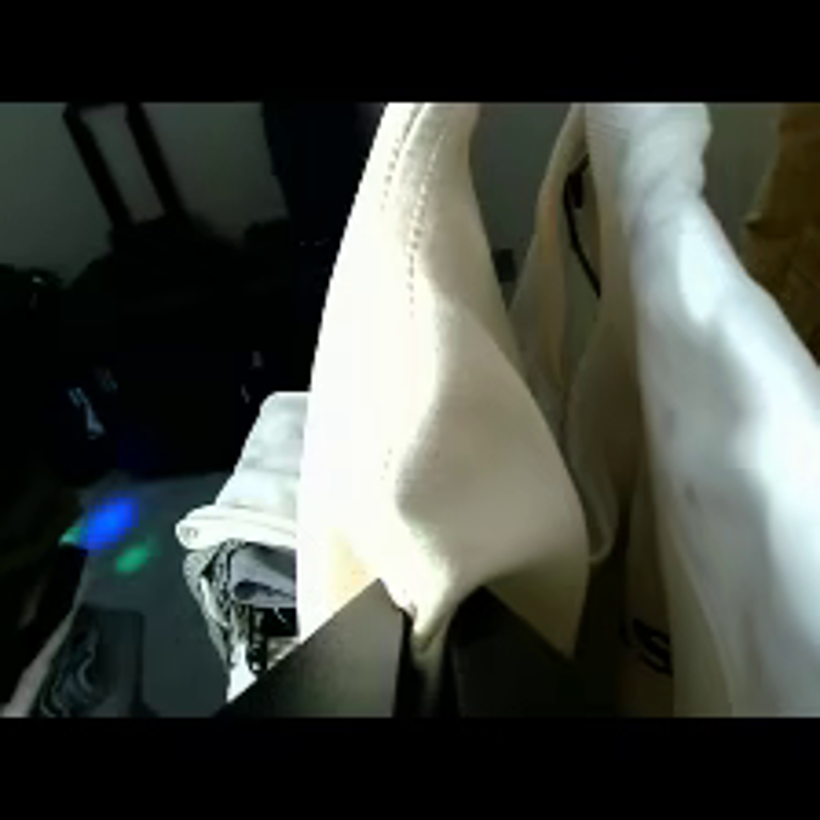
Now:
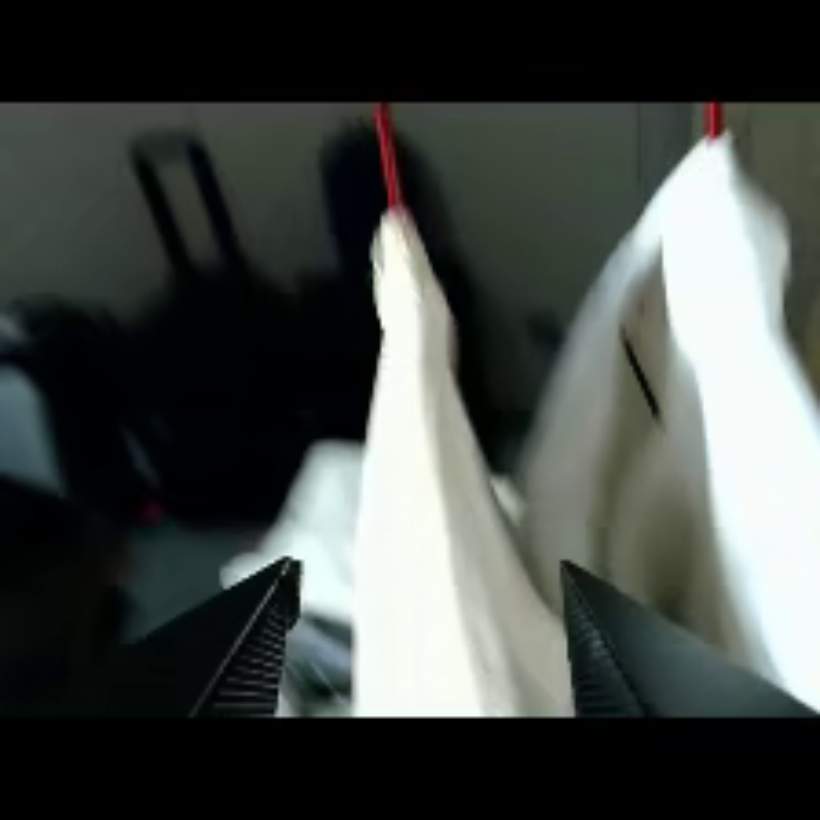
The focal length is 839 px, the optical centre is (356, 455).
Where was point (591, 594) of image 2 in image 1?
on the gripper
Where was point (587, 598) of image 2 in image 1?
on the gripper
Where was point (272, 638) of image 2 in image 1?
on the gripper
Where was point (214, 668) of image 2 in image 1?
on the gripper
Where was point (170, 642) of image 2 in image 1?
on the gripper
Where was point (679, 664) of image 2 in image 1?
on the gripper
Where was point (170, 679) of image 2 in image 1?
on the gripper
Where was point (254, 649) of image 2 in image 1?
on the gripper
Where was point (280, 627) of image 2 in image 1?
on the gripper
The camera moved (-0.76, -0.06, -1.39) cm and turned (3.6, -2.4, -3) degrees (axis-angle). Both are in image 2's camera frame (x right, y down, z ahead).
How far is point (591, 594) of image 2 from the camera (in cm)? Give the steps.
Same point in image 1: it moves with the camera, so can't triangulate
Depth ≈ 14.5 cm
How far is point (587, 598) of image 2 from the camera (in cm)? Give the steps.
Same point in image 1: it moves with the camera, so can't triangulate
Depth ≈ 14.4 cm
